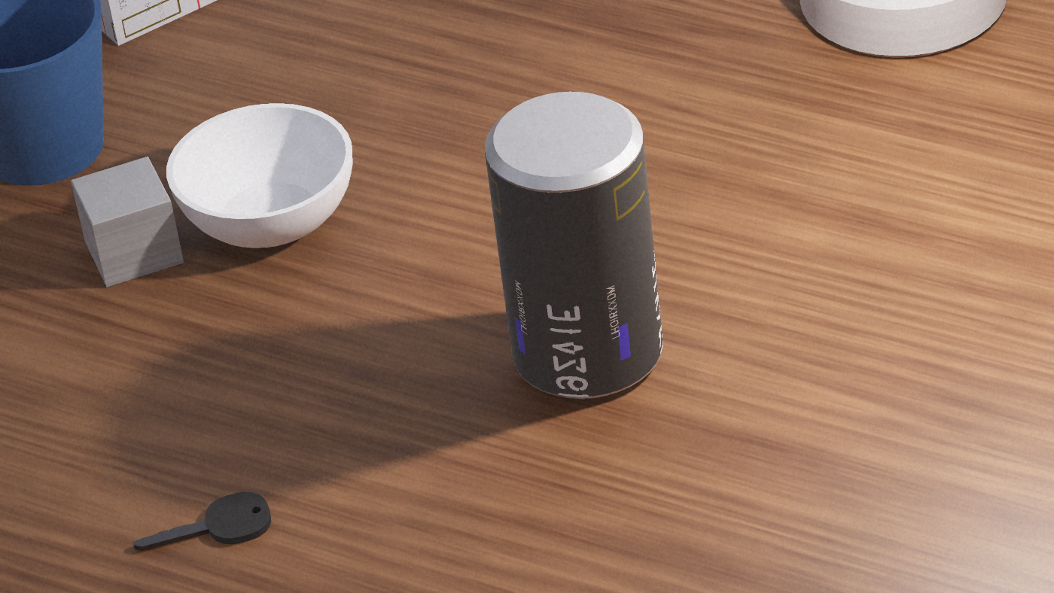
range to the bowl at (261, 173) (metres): 1.60
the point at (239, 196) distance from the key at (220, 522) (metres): 0.22
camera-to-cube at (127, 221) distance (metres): 1.54
